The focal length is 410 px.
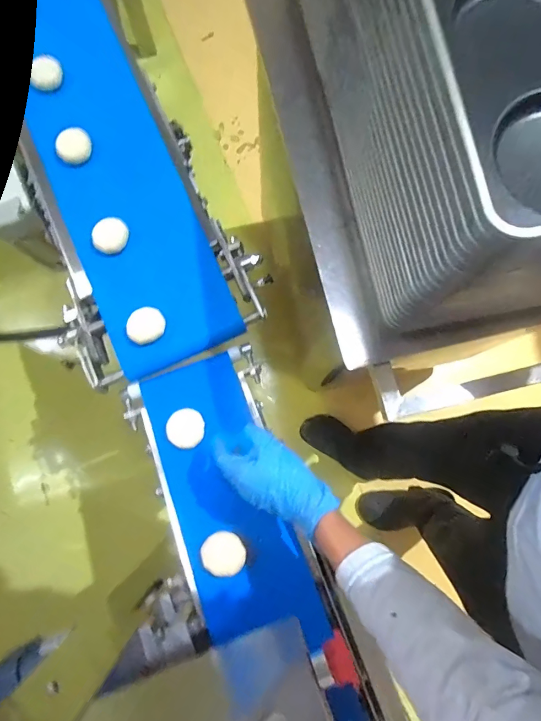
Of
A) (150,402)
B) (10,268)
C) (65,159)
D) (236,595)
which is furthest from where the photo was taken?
(10,268)

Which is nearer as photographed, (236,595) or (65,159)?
(236,595)

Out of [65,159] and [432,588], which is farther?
[65,159]

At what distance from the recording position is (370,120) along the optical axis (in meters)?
0.416

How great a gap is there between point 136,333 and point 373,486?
2.961 feet

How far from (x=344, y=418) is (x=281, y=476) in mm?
879

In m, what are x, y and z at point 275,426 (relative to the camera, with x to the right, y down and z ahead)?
(0.016, 0.206, 1.278)

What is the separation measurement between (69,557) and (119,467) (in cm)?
31.2

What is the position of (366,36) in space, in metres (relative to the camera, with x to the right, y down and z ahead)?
(0.093, -0.315, 0.395)

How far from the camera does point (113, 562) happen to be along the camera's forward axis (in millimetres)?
1096

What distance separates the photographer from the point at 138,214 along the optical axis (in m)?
0.666

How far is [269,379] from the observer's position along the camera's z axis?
128.9 centimetres

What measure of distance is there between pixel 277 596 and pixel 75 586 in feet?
3.119

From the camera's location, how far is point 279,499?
17.39 inches

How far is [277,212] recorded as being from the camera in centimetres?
119.8

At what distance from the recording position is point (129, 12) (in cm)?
136.6

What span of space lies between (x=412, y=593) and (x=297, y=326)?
98.4cm

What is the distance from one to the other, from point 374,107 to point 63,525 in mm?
1383

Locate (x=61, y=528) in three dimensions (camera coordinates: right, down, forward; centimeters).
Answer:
(-65.0, 52.4, 127.1)

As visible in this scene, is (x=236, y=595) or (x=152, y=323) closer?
(x=236, y=595)

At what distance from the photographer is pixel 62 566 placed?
1.217m

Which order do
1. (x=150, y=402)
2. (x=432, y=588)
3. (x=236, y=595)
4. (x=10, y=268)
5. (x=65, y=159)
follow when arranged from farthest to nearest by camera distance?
(x=10, y=268), (x=65, y=159), (x=150, y=402), (x=236, y=595), (x=432, y=588)

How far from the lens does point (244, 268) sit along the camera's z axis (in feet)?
2.199
